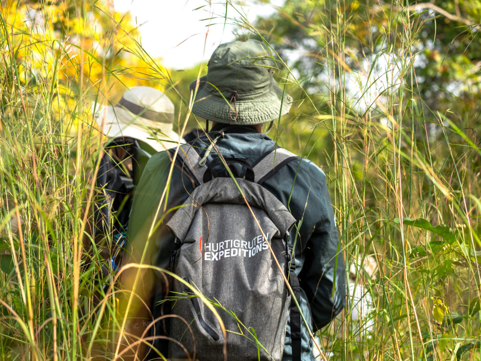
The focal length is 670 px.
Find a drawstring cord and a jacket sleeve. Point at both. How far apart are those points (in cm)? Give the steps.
Drawstring cord: at (210, 148), depth ≈ 166.7 cm
Jacket sleeve: at (322, 258), depth ≈ 172.3 cm
Gap across the image ≈ 40.2 cm
Depth gap = 172.3 − 166.7 = 5.6 cm
Total distance = √(gap across the image² + depth gap²) = √(40.2² + 5.6²) = 40.6 cm
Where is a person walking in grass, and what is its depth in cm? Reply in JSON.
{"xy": [126, 161], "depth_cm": 250.3}
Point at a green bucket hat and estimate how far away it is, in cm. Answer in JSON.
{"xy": [240, 86], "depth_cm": 182.4}
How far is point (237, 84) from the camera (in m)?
1.822
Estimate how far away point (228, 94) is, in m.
1.826
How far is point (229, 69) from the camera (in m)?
1.810
